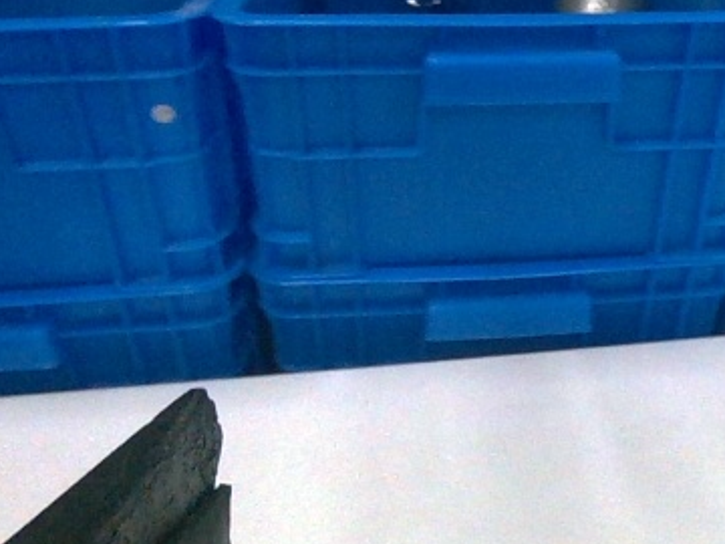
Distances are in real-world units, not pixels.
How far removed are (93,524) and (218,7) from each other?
1.295 feet

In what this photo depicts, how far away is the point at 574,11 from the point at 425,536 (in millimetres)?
418

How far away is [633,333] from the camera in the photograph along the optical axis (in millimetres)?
523

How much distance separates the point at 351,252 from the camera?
0.49 meters

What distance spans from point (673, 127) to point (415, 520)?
0.26 metres

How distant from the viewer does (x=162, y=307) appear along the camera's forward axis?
503 mm

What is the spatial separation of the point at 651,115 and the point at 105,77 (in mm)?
289

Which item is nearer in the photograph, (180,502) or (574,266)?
(180,502)

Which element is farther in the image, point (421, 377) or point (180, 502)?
point (421, 377)

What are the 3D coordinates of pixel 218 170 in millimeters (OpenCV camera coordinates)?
(-80, -59, 481)

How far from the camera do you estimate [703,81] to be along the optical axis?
1.408ft

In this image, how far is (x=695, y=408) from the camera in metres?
0.45

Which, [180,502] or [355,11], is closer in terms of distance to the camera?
[180,502]

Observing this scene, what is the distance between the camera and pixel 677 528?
387mm

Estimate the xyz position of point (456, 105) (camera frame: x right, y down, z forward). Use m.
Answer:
(0.051, -0.090, 0.435)

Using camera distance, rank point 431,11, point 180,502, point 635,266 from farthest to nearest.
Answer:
point 431,11 > point 635,266 > point 180,502

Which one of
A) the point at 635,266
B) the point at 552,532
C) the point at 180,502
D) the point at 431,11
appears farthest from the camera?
the point at 431,11

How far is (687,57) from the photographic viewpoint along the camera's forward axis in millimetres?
418

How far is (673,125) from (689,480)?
19.7cm

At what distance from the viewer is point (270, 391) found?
49.2 cm

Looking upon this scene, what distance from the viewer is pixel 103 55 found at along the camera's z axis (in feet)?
1.37

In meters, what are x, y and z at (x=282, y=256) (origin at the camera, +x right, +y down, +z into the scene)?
(-0.045, -0.010, 0.495)

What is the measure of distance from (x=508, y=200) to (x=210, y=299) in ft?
0.61
